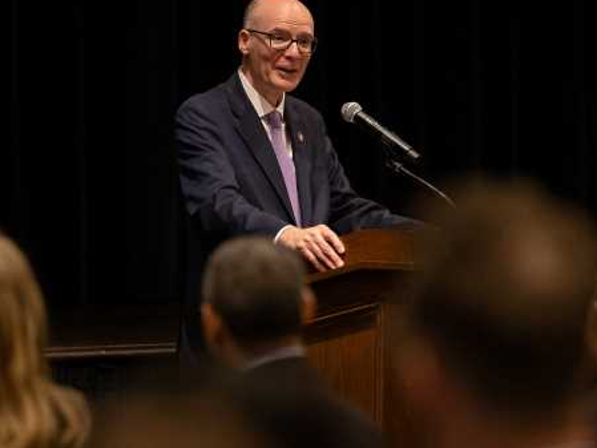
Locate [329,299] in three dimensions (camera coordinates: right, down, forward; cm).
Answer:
(7, 18, 711)

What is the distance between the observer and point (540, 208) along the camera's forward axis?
99.4 inches

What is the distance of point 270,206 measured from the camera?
8.45m

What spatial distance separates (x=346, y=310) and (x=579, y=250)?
4.58m

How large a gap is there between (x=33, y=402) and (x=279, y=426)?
127 centimetres

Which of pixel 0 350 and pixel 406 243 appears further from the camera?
pixel 406 243

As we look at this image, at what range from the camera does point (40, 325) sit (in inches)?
184

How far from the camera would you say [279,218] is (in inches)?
323

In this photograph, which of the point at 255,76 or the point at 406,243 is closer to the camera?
the point at 406,243

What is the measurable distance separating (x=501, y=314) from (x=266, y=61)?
20.3ft

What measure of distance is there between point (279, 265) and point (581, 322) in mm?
2513

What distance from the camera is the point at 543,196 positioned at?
266 centimetres

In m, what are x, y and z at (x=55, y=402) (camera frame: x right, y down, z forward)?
(-0.38, 0.28, 4.68)

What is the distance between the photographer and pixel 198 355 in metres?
8.03

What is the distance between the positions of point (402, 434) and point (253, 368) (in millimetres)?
2013

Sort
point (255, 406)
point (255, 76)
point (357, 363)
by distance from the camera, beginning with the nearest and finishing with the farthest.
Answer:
point (255, 406) < point (357, 363) < point (255, 76)

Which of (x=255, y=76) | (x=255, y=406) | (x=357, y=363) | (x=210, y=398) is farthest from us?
(x=255, y=76)

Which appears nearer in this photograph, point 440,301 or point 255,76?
point 440,301

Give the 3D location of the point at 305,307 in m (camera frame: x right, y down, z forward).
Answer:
(0.01, 0.14, 5.17)

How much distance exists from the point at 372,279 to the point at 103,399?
3.41 metres

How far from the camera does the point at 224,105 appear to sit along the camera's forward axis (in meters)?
8.53

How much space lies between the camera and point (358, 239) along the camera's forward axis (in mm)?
6983

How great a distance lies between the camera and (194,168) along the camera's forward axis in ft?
27.1
